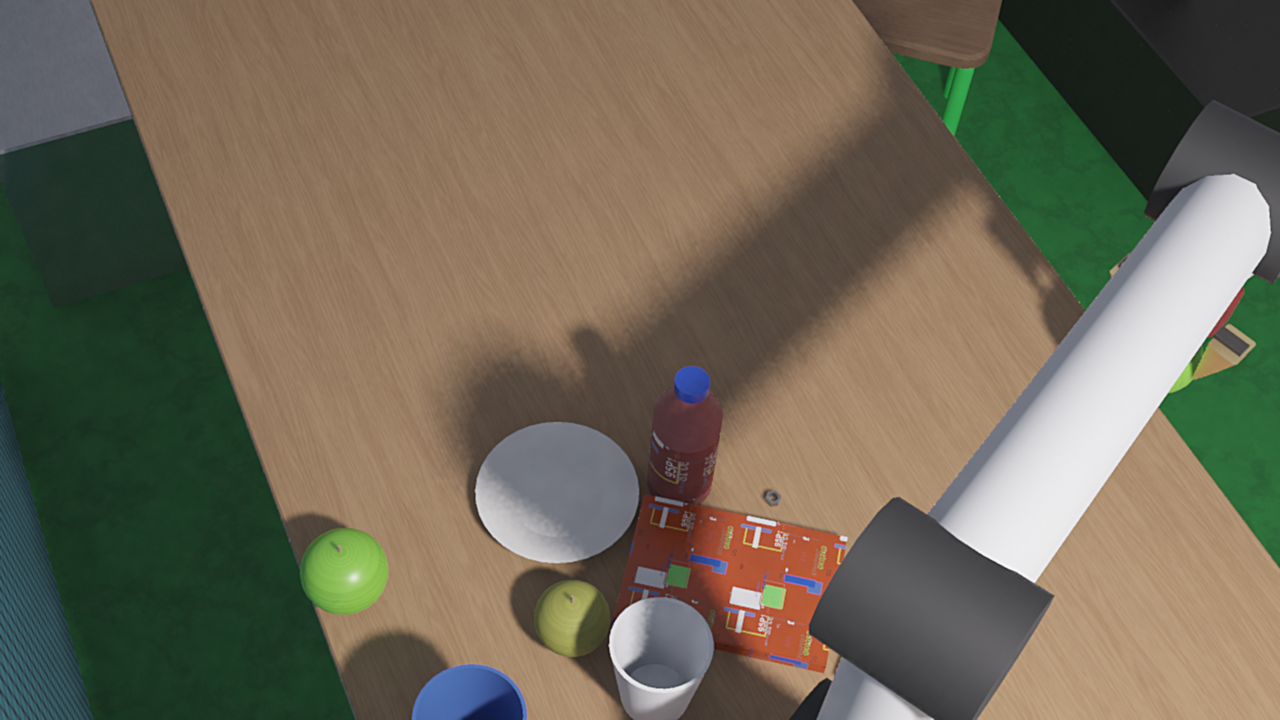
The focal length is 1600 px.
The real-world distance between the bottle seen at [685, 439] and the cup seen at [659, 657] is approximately 0.19 meters.
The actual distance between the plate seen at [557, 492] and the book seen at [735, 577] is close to 0.18 meters.
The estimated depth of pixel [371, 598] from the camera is 1.36 meters.
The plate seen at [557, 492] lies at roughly 1.47 meters from the camera.
